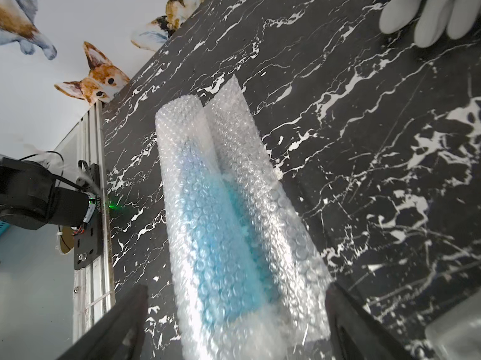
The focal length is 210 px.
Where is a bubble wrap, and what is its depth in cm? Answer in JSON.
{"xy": [250, 275], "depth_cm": 19.9}
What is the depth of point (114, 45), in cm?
50.7
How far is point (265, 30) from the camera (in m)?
0.343
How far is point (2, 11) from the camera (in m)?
0.405
